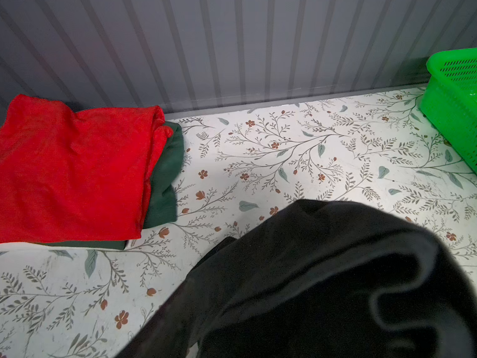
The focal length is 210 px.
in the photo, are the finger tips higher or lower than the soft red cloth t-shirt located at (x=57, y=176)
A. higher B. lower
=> B
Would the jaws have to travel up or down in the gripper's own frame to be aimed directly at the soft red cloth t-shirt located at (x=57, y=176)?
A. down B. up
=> A
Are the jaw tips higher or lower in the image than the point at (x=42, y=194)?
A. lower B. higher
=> A
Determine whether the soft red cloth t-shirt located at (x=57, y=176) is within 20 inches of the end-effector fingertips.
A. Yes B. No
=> A
